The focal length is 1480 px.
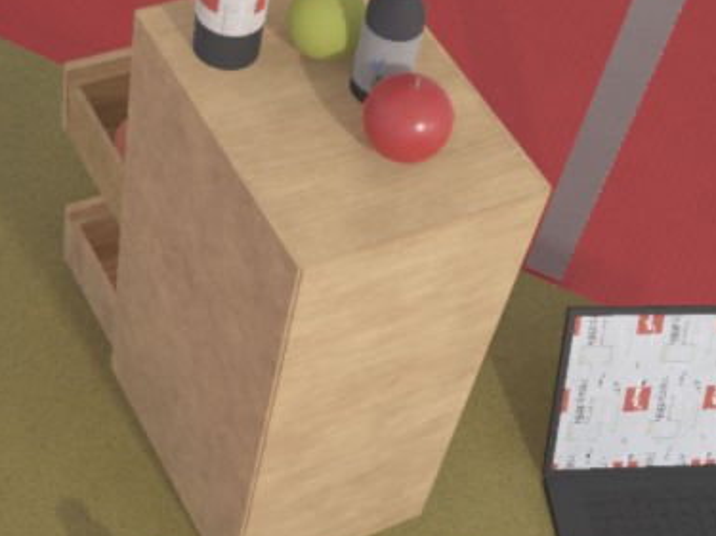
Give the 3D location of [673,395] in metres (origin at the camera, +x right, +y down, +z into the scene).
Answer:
(0.363, 0.148, 1.710)

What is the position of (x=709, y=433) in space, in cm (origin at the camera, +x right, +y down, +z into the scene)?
(41.3, 19.5, 174.2)

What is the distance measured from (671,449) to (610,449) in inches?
3.01

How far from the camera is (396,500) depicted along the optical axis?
1.605m

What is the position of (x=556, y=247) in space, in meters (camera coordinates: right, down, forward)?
(0.395, -0.042, 2.954)

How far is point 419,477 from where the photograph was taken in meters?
1.588

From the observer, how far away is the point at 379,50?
1237 millimetres

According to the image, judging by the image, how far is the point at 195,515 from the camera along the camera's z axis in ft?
5.245

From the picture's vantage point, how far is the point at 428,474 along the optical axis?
1.593 metres

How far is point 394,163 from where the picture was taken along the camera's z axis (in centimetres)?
124.7

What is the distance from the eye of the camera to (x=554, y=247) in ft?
9.698

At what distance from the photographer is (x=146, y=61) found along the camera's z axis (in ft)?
4.344

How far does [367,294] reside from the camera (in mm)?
1234
